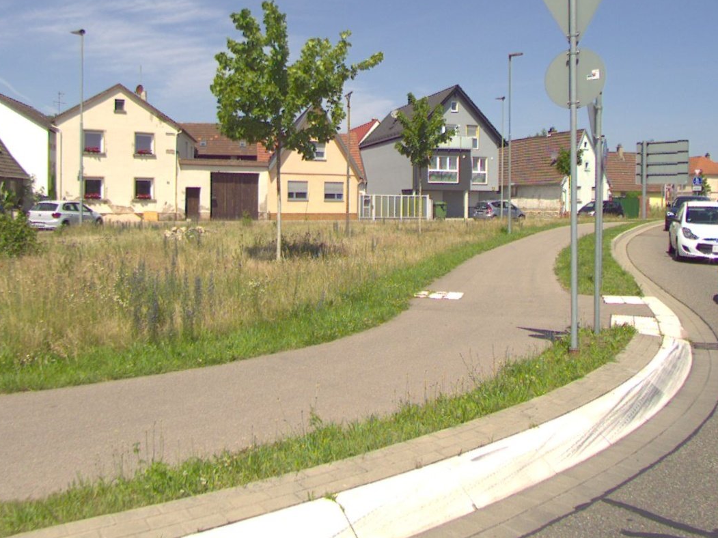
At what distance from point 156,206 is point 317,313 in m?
34.0

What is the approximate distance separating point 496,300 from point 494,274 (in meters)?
4.47

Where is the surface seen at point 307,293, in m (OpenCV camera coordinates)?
(-0.75, 0.33, 9.76)

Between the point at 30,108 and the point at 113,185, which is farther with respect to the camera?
the point at 30,108

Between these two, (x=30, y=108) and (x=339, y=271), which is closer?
(x=339, y=271)

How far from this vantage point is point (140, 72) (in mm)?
41961

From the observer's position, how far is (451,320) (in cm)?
982

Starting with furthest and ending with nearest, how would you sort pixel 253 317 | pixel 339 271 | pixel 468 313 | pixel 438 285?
1. pixel 438 285
2. pixel 339 271
3. pixel 468 313
4. pixel 253 317

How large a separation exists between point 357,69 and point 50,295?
923 centimetres

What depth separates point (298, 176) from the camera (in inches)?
1809

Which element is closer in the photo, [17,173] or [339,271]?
[339,271]

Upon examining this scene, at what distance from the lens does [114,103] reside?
1544 inches

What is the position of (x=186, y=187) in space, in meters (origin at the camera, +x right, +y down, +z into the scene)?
(-10.99, -5.00, 42.25)

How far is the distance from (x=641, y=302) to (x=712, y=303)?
1.14 m

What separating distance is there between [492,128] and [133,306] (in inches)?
2117

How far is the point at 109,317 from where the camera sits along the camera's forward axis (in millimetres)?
8044

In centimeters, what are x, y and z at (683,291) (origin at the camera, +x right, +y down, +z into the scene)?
(586, 35, 1297)

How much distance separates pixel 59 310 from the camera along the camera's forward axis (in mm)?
7530

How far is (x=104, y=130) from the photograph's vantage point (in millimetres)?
38985

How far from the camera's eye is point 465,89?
56.8 m

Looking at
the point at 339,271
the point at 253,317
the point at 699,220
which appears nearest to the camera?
the point at 253,317

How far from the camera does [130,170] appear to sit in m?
40.0

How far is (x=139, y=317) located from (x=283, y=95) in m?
8.42
